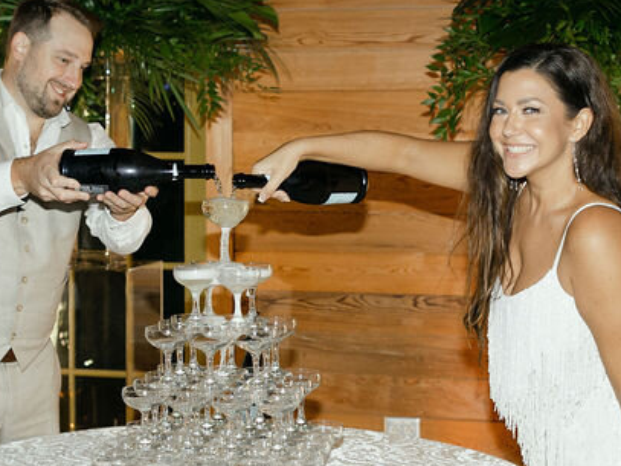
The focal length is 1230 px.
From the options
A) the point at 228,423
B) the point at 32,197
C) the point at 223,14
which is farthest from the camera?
the point at 223,14

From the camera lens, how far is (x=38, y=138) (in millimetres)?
3232

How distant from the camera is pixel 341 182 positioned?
2.90 metres

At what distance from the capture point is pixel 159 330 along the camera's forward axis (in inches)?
95.5

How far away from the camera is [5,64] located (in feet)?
10.4

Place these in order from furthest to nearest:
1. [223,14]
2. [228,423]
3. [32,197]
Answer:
1. [223,14]
2. [32,197]
3. [228,423]

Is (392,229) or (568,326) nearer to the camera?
(568,326)

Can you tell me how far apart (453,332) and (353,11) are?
114cm

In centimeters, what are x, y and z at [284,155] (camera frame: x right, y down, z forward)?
(-6, -18, 279)

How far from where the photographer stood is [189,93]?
418cm

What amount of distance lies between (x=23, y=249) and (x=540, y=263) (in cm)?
140

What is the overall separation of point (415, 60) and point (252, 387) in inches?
81.9

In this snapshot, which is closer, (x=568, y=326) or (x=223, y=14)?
(x=568, y=326)

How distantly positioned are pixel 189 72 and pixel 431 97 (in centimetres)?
77

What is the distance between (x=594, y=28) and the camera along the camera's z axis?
324 cm

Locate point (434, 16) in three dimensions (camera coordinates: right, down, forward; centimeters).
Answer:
(42, -73, 411)

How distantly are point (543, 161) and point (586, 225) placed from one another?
199mm

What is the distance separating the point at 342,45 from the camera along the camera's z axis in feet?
13.8

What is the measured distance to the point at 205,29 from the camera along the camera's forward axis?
12.3 ft

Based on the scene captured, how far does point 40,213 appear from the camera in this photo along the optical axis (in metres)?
3.14

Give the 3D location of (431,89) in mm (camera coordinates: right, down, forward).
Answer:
(395, -470, 4007)

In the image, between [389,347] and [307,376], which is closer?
[307,376]

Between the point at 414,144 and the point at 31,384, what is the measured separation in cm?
116
